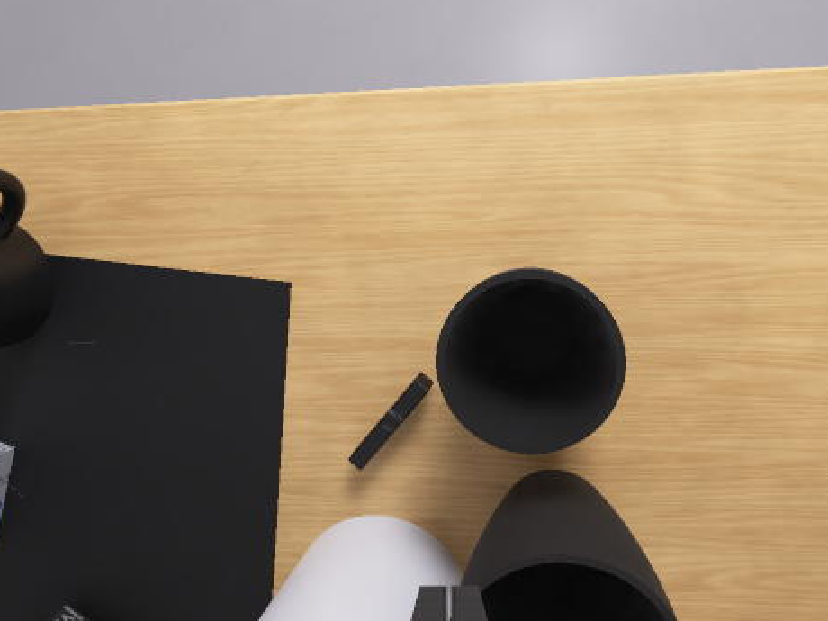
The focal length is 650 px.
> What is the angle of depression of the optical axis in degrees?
76
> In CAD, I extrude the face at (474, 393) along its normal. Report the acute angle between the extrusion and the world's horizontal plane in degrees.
8
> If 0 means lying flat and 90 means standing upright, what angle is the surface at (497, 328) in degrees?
1
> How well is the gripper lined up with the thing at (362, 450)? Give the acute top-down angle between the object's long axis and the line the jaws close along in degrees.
51
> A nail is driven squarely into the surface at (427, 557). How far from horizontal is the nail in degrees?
2
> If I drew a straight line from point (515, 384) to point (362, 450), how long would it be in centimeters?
8
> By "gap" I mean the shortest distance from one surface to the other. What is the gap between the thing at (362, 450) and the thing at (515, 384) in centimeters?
3
